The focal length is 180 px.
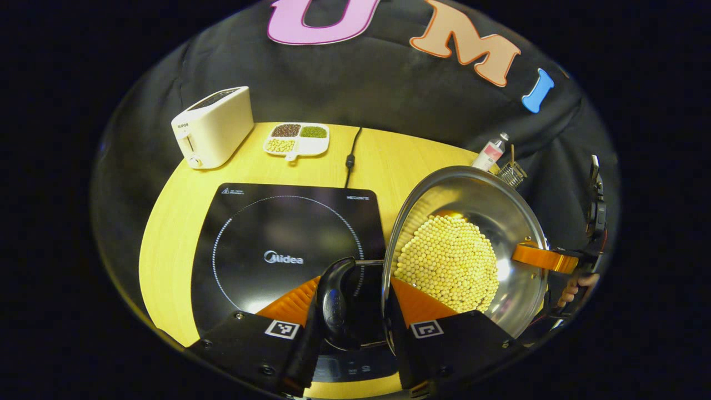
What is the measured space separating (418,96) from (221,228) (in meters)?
0.561

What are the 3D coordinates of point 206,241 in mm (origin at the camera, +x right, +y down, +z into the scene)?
(-201, 59, 173)

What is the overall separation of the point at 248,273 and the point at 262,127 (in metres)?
0.451

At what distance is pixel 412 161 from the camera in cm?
44.6

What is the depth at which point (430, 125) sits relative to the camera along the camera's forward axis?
0.486 m

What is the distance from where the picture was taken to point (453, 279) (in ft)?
0.575

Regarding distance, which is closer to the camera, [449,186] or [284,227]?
[449,186]

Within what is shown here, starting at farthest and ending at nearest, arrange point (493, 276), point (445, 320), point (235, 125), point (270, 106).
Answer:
point (270, 106) → point (235, 125) → point (493, 276) → point (445, 320)

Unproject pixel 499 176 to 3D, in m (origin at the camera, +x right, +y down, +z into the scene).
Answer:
(0.539, -0.114, 0.498)

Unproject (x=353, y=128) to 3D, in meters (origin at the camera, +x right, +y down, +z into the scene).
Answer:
(-0.006, -0.258, 0.490)

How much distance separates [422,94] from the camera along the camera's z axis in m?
0.383

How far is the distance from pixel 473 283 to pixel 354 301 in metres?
0.157

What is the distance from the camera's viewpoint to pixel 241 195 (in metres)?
0.231

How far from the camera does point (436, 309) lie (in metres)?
0.082

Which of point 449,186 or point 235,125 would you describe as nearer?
point 449,186

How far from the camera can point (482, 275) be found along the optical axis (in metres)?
0.181

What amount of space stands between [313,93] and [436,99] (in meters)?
0.350

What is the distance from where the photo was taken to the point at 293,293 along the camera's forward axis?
108 mm

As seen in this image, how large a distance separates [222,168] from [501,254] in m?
0.561

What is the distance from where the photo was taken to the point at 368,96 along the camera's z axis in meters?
0.400

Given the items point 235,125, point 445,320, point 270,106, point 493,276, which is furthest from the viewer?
point 270,106

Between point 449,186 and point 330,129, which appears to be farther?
point 330,129

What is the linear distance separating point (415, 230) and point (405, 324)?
0.473 feet
